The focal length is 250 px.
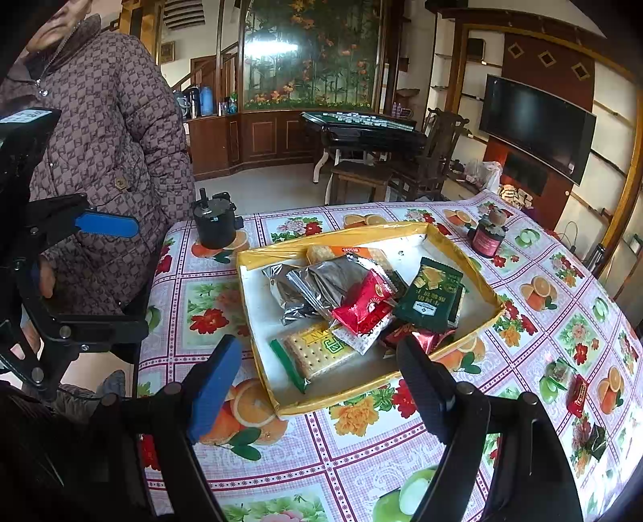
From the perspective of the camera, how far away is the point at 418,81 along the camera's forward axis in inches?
92.56

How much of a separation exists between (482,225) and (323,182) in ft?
7.15

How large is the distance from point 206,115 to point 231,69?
60.1 centimetres

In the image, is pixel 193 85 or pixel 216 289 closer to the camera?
pixel 216 289

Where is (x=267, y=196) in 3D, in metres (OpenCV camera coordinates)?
(-0.449, -0.663, 2.084)

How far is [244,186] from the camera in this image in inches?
88.44

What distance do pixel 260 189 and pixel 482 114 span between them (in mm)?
2416

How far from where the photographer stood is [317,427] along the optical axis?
17.9 cm

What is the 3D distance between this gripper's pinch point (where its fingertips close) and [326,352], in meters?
0.09

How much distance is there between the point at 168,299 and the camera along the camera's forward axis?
0.839ft

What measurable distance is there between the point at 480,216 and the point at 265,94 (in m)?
2.74

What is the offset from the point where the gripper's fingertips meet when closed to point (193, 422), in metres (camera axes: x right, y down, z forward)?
(-0.041, 0.012, -0.067)

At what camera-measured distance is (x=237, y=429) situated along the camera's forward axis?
168 millimetres

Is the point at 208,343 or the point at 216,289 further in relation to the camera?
the point at 216,289

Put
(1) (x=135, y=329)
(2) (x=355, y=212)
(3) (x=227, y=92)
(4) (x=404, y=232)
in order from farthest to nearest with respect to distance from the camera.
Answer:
1. (3) (x=227, y=92)
2. (2) (x=355, y=212)
3. (4) (x=404, y=232)
4. (1) (x=135, y=329)

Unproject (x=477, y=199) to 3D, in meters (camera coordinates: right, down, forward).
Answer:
(0.427, -0.194, 0.548)

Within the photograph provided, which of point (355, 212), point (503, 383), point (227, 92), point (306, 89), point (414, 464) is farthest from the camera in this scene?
point (306, 89)

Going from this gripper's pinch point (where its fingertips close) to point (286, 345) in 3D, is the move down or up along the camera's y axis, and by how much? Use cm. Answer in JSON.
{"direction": "down", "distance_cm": 3.1}

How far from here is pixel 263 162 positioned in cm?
266.1

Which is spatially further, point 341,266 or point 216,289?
point 216,289

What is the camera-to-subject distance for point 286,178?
8.042 feet

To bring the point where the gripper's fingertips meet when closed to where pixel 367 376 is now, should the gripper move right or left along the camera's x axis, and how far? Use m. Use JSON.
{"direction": "right", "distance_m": 0.045}

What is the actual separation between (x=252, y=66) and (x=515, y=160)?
2908 mm

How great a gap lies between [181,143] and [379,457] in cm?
57.6

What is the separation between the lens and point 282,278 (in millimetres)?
267

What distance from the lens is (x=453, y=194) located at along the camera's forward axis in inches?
81.37

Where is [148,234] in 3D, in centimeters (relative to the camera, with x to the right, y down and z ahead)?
(-31.4, -7.0, 37.7)
